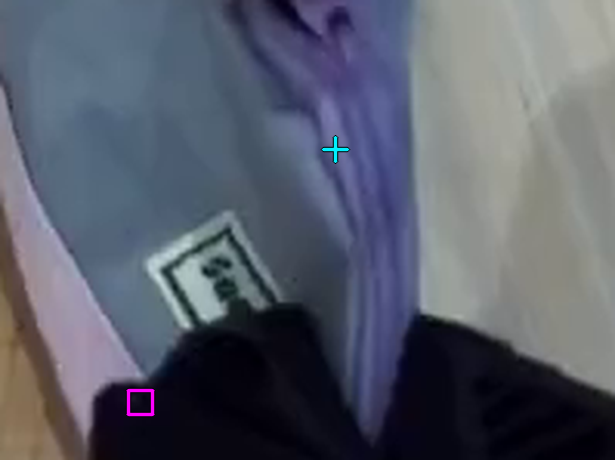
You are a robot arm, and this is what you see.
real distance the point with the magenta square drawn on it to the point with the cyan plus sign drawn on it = 5.7 cm
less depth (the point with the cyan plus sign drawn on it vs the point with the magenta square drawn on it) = The point with the magenta square drawn on it
